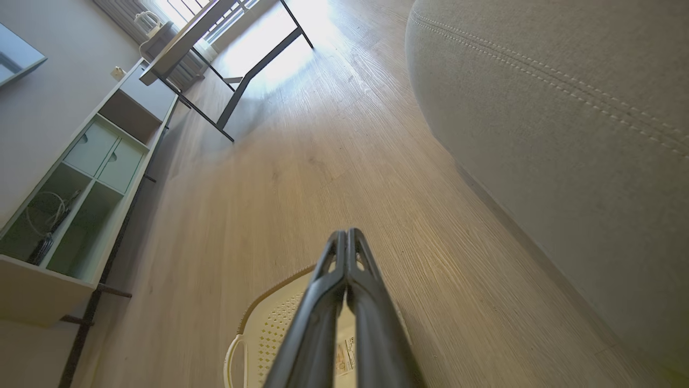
farther item, the point at column 512, row 290 vs the point at column 84, row 109:
The point at column 84, row 109
the point at column 517, row 15 z distance from camera:
0.213 m
z offset the point at column 88, row 33 from the point at column 466, row 285:
1.693 m
far object the point at column 541, row 102 vs the point at column 230, row 106:
The point at column 230, row 106
